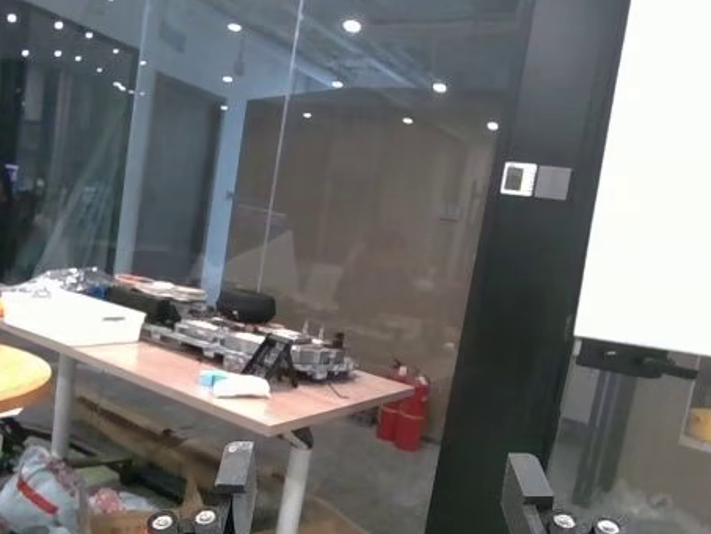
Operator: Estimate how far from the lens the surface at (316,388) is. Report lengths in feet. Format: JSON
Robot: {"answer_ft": 5.3}
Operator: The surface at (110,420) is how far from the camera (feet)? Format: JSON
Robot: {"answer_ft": 8.7}
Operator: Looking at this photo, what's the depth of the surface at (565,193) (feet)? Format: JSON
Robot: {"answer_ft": 5.4}
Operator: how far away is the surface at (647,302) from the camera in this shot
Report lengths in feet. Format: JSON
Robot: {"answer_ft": 3.9}
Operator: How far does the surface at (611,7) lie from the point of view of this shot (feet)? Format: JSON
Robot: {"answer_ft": 5.2}
